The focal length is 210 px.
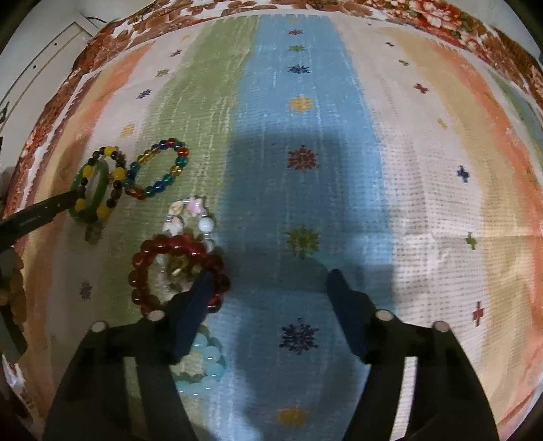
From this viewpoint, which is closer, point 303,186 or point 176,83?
point 303,186

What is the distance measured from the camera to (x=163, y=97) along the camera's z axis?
0.642 ft

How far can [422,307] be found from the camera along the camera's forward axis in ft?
0.340

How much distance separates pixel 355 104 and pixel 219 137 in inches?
4.80

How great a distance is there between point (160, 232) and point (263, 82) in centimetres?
16.8

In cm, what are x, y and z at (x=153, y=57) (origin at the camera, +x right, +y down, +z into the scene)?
(-20.8, -28.9, 24.9)

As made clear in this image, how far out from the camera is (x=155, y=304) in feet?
0.415

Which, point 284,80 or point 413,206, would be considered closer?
point 413,206

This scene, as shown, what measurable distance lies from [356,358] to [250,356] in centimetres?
6.4

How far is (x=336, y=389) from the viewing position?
0.095m

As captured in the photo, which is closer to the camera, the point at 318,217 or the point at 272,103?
the point at 318,217

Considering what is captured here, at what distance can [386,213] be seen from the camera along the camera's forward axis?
126mm

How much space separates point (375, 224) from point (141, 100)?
0.952ft

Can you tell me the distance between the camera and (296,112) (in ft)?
0.529

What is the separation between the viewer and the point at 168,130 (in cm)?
17.6

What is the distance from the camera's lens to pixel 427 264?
11.2 cm

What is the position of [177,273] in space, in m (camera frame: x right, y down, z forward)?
(-0.064, 0.035, 0.131)
